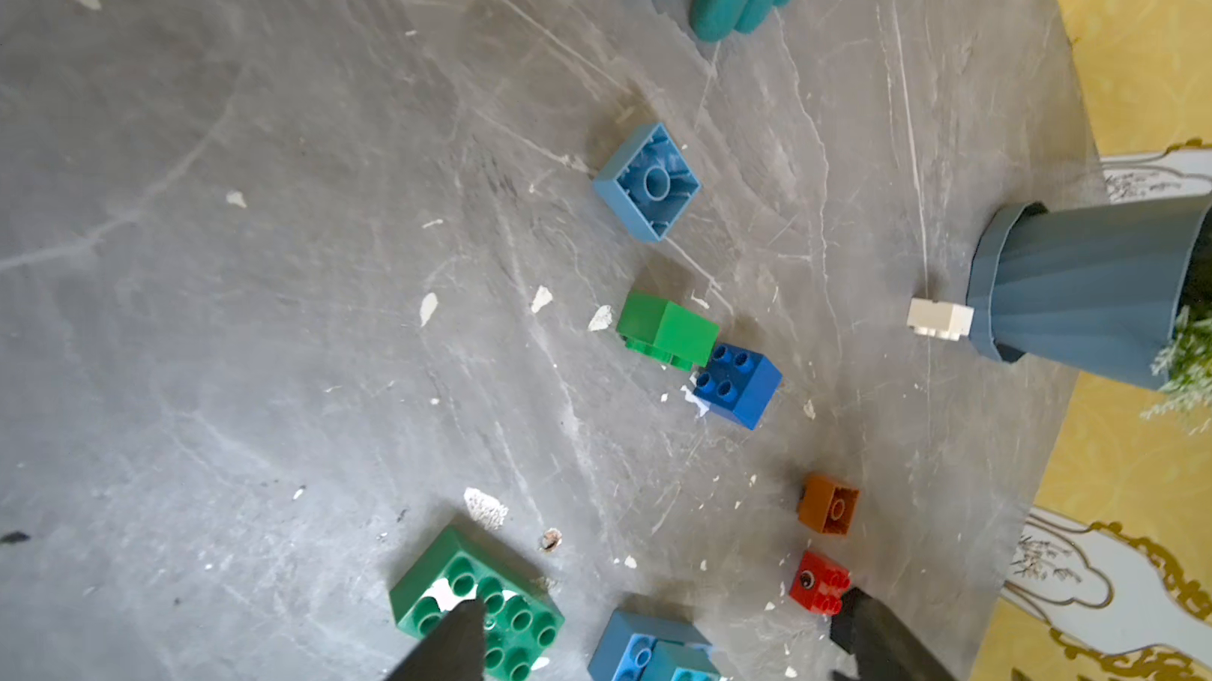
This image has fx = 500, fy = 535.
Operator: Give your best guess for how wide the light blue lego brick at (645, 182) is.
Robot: Approx. 0.035 metres.
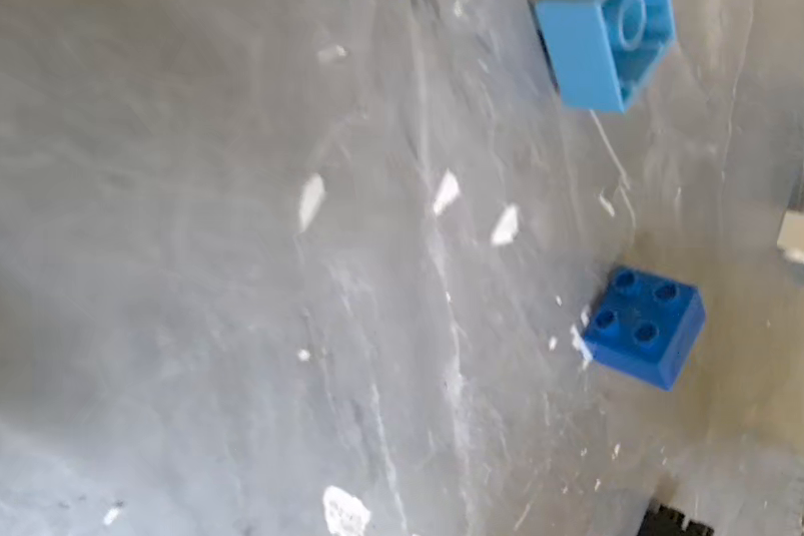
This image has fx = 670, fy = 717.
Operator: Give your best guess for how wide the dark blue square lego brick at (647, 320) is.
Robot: Approx. 0.036 metres.
